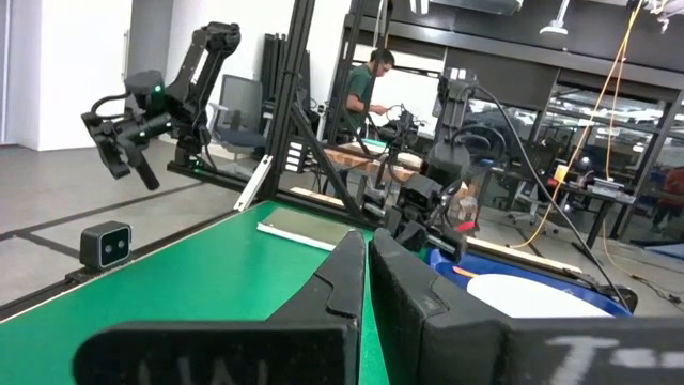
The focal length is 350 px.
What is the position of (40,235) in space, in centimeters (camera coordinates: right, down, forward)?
(-172.3, 26.6, 197.9)

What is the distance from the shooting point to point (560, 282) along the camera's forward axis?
679mm

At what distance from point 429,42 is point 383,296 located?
4.735 m

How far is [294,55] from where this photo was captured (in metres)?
0.747

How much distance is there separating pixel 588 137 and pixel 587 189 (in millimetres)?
639

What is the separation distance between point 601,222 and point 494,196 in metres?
1.129

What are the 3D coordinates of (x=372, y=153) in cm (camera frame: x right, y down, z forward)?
(18.3, -20.5, 197.9)

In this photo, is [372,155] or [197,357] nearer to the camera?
[197,357]

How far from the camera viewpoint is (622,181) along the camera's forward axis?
3891 mm

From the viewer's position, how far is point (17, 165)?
2.946m

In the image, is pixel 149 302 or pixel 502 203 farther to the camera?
pixel 502 203

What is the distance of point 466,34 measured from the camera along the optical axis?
4183mm

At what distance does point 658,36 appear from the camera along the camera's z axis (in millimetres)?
3647

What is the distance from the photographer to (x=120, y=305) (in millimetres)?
365

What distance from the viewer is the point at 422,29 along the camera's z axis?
14.278ft

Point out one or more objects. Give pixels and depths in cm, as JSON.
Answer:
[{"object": "person", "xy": [366, 90], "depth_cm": 302.0}]

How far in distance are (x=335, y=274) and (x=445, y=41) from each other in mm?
4742

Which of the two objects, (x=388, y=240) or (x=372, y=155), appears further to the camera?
(x=372, y=155)
